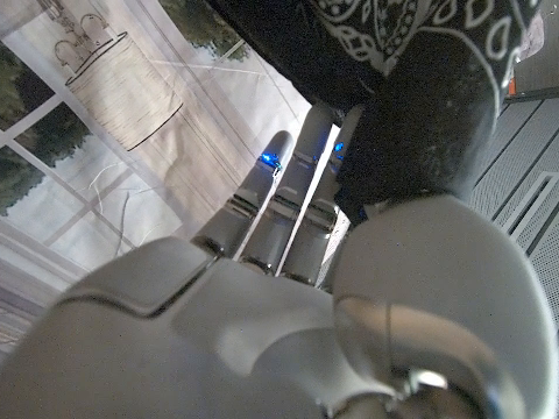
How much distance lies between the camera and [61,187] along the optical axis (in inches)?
17.26

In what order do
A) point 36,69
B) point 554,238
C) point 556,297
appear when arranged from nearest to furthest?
point 36,69 → point 556,297 → point 554,238

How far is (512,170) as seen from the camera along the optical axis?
137.3 centimetres

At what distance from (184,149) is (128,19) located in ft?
0.581

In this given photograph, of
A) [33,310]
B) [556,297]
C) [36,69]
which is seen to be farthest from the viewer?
[556,297]

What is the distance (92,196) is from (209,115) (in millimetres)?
221

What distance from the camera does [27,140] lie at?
1.341ft

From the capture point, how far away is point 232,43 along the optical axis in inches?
17.29

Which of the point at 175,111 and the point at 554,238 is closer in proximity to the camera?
the point at 175,111

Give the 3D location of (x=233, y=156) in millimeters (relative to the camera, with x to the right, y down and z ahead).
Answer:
(-78, -85, 468)

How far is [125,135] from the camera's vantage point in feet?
1.428

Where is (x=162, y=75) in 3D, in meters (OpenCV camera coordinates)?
(-0.180, -0.194, 0.433)

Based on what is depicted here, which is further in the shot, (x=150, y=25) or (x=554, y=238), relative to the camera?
(x=554, y=238)

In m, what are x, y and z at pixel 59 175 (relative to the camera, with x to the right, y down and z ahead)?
(-0.333, -0.047, 0.434)

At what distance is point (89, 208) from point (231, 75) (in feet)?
1.009

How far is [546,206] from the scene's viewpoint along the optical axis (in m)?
1.116

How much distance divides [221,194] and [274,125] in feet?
0.486

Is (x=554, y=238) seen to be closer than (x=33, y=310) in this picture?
No

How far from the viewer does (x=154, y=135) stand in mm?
450

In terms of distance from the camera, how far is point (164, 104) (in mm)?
443

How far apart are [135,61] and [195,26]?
103mm

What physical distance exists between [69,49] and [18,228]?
10.00 inches

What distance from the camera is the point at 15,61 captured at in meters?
0.385
